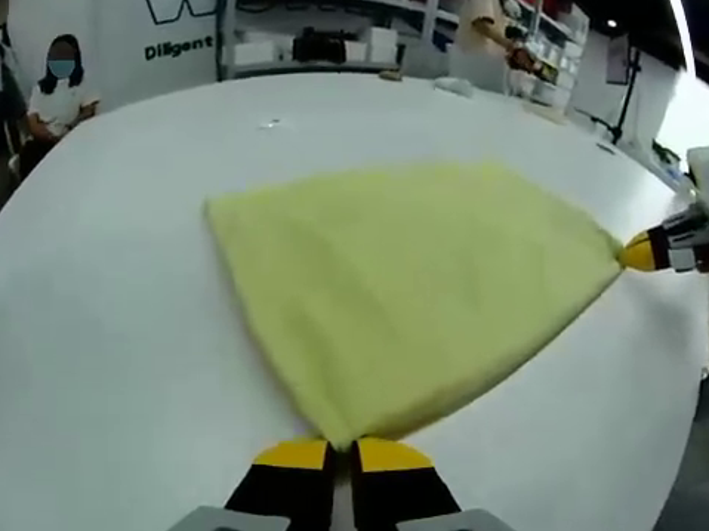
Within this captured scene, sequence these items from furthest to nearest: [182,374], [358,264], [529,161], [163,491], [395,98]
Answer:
1. [395,98]
2. [529,161]
3. [358,264]
4. [182,374]
5. [163,491]

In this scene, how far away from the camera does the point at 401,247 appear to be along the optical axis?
0.678 ft

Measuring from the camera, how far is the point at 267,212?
22.7 cm

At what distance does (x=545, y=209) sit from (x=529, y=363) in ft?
0.693

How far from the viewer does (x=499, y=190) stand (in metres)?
0.304

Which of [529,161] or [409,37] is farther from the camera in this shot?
[409,37]

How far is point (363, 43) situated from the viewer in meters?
1.924

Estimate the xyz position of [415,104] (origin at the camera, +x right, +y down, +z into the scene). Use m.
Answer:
(0.132, -0.355, 0.614)

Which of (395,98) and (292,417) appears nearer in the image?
(292,417)

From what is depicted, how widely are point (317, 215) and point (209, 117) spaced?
383mm

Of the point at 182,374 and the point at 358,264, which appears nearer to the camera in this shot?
the point at 182,374

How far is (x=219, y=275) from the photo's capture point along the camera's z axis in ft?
0.588

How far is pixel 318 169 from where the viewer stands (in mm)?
299

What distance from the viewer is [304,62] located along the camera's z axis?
1732mm

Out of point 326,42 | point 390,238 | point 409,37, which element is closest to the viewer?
point 390,238

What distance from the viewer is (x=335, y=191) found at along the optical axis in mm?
256

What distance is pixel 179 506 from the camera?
0.269 ft

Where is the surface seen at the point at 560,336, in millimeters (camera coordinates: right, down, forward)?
(134, 42, 168)

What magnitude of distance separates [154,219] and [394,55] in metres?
2.489

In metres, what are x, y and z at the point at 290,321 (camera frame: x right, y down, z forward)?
(-0.032, 0.028, 0.153)

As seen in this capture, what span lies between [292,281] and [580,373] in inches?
7.26

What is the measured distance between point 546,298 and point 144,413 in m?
0.246
